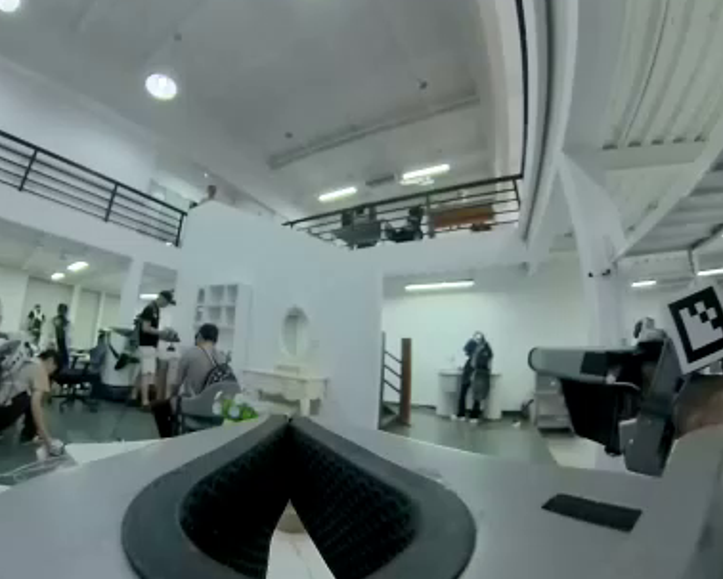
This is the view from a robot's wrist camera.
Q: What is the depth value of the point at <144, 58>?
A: 296.4 cm
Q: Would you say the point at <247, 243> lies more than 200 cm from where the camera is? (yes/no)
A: yes
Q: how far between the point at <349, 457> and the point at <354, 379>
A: 317.5 cm
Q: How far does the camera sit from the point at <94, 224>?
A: 323.0 cm
